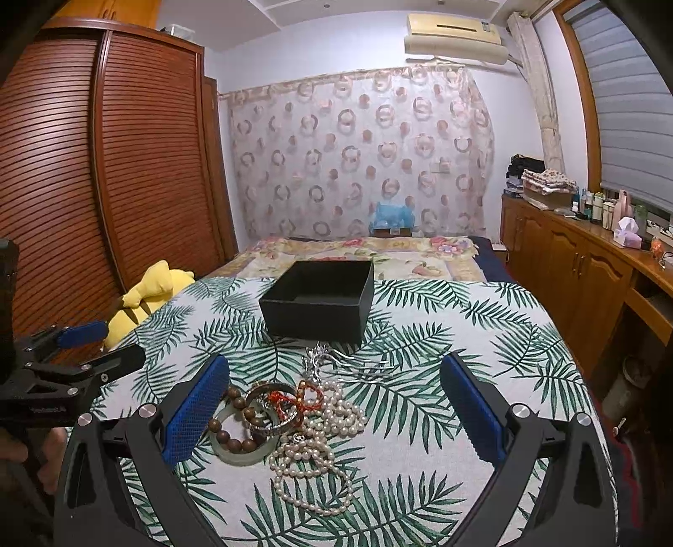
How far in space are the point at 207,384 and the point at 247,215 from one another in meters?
2.53

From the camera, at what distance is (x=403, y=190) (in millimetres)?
2029

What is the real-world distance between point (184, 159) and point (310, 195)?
124.6 cm

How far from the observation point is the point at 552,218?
43.61 inches

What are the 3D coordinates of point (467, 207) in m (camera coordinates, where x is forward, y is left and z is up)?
(1.906, -1.116, 0.643)

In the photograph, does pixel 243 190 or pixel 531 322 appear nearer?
pixel 531 322

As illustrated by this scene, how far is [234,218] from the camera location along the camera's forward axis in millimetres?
2426

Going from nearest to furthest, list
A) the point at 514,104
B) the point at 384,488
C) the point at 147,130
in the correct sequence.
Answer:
1. the point at 384,488
2. the point at 147,130
3. the point at 514,104

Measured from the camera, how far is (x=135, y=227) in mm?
838

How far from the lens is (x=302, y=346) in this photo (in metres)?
0.32

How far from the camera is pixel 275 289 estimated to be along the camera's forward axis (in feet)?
1.17

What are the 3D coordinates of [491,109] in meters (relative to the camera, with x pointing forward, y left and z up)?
(1.499, -1.311, 1.455)

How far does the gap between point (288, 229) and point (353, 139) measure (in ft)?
3.29

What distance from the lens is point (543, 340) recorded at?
0.815 feet

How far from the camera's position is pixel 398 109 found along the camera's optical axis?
5.639 ft

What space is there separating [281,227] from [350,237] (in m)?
0.65

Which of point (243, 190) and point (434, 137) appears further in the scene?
point (243, 190)
